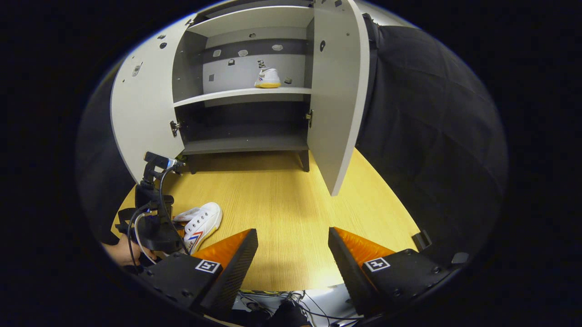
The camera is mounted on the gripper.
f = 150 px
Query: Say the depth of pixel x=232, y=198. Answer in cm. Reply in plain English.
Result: The distance from the camera to pixel x=232, y=198 is 42.0 cm.
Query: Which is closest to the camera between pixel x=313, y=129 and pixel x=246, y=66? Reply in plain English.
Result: Comparing how far pixel x=313, y=129 and pixel x=246, y=66 are from the camera, the nearer is pixel x=313, y=129.
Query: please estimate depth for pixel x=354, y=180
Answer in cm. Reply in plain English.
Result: The estimated depth of pixel x=354, y=180 from the camera is 51.4 cm.
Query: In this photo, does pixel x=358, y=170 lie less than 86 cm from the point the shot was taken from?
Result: yes
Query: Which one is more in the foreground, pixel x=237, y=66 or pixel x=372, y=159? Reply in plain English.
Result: Comparing how far pixel x=237, y=66 and pixel x=372, y=159 are from the camera, the nearer is pixel x=237, y=66.
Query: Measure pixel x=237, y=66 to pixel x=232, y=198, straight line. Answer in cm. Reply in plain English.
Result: The segment joining pixel x=237, y=66 and pixel x=232, y=198 has a length of 64.0 cm.
